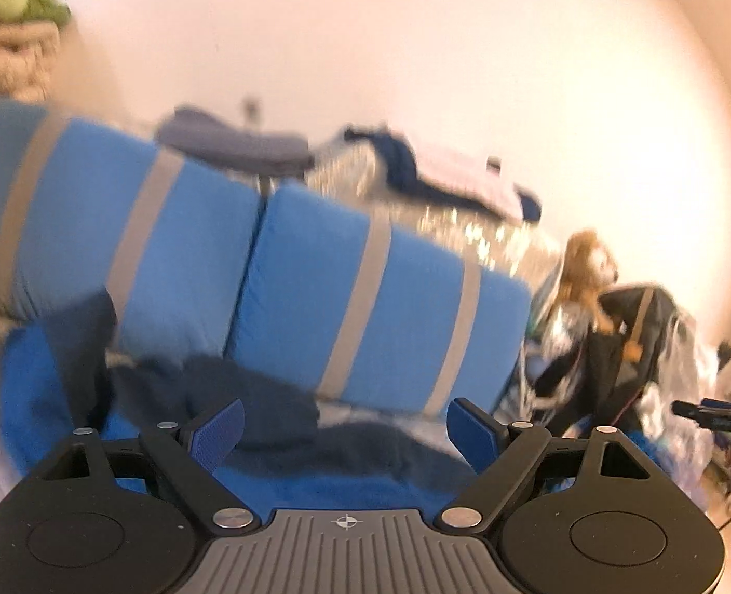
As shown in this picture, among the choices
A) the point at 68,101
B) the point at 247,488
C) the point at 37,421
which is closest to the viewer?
the point at 37,421

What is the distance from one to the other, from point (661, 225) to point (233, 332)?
160.0cm

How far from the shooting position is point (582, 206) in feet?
3.567

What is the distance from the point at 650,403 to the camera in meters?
0.671

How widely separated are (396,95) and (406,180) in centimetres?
30.1

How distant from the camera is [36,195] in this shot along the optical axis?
0.385 m

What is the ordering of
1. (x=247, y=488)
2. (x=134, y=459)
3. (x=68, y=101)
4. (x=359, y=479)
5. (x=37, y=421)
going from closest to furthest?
1. (x=134, y=459)
2. (x=37, y=421)
3. (x=247, y=488)
4. (x=359, y=479)
5. (x=68, y=101)

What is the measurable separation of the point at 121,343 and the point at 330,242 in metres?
0.366

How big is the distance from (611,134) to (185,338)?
1349 mm

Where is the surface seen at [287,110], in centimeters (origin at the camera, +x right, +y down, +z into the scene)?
(-17.0, -42.3, 79.0)

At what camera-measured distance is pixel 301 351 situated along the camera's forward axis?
2.021ft

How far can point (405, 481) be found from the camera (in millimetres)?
524

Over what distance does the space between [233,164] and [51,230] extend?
0.333 meters

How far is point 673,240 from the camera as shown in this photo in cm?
128.1

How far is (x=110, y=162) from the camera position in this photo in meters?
0.449

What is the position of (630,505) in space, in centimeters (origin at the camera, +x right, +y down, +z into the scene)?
(5.3, 3.9, 5.4)

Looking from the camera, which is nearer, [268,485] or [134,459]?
[134,459]

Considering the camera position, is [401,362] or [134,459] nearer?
[134,459]

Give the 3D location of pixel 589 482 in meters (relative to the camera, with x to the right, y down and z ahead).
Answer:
(0.047, 0.038, 0.064)

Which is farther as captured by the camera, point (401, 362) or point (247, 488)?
point (401, 362)

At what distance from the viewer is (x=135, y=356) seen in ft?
1.643

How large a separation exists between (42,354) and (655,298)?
1.437m

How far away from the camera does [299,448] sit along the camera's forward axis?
0.467 m
